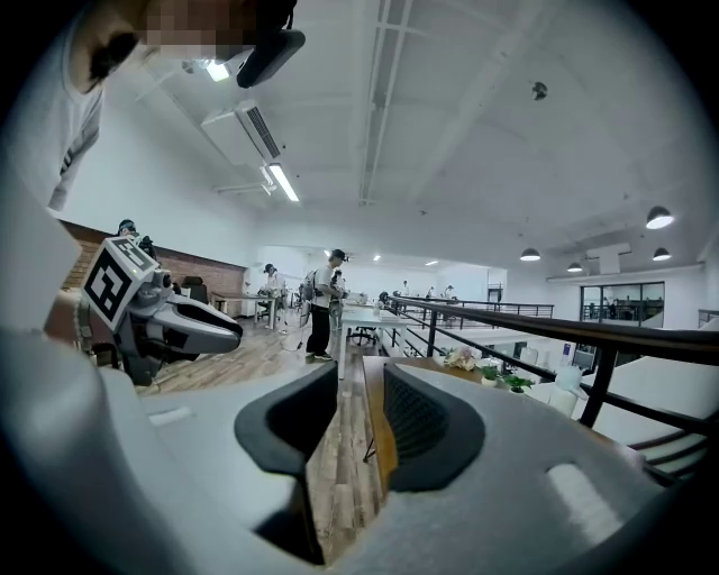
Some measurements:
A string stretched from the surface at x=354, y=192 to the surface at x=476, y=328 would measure 4.92 m.
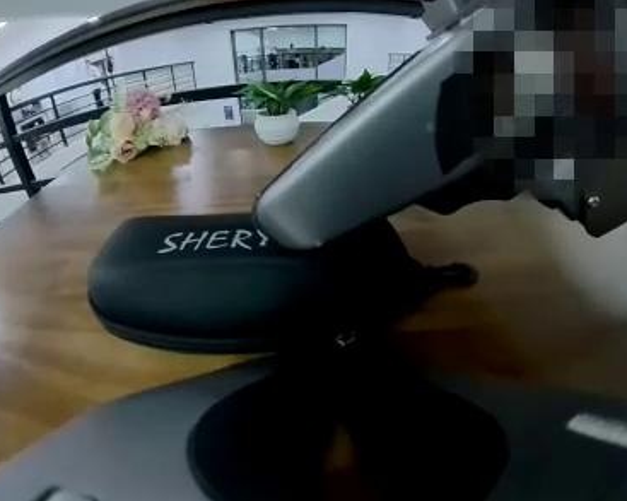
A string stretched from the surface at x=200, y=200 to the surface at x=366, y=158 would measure 0.21 m.
